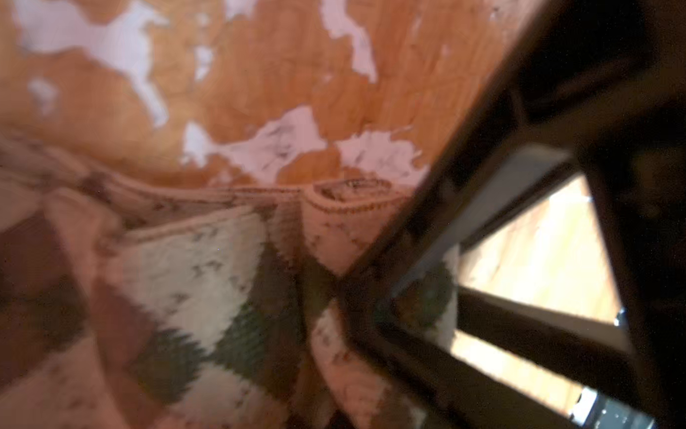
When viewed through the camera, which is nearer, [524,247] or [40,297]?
[40,297]

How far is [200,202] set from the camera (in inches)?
3.18

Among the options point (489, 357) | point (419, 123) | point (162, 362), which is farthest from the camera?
point (489, 357)

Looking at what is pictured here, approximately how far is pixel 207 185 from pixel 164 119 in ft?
0.053

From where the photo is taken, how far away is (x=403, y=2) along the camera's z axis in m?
0.082

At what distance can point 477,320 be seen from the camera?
78 mm

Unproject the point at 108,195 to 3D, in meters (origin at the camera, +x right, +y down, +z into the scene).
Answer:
(-0.049, -0.004, 0.078)

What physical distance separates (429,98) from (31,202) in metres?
0.091

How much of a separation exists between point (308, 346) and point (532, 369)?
0.324 ft

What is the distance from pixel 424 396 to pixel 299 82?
0.069 meters

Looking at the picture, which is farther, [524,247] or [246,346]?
[524,247]

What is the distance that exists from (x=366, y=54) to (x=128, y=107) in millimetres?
55

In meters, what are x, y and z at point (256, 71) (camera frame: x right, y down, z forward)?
(-0.020, -0.032, 0.081)

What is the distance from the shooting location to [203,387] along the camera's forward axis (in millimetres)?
69

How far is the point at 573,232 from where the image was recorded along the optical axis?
112 mm

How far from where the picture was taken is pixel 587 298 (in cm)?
12.2

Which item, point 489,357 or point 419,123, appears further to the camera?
point 489,357

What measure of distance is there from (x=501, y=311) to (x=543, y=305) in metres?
0.060

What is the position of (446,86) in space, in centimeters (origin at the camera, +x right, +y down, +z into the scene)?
(2.9, -3.4, 8.9)

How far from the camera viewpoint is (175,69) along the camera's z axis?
0.078 meters

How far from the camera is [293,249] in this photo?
0.077m

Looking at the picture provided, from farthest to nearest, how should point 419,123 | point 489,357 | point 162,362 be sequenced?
point 489,357
point 419,123
point 162,362

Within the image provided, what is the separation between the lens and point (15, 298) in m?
0.074
